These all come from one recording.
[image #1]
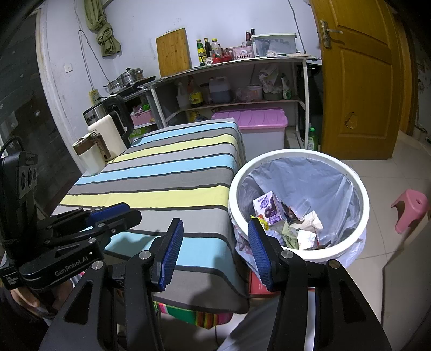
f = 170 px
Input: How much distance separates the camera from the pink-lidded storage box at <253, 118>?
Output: It's 101.1cm away.
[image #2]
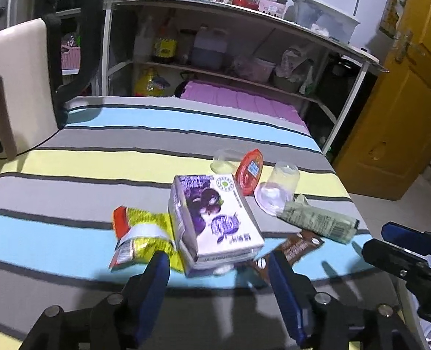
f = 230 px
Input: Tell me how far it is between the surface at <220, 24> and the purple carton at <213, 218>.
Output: Roughly 113.3cm in a straight line.
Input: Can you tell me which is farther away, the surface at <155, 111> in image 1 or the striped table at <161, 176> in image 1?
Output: The surface at <155, 111> in image 1 is further away.
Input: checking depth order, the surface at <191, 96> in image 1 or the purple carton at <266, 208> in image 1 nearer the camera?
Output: The purple carton at <266, 208> in image 1 is nearer the lens.
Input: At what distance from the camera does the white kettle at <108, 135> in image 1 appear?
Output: About 49.3cm.
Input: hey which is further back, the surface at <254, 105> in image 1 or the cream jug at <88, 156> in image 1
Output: The surface at <254, 105> in image 1 is the more distant one.
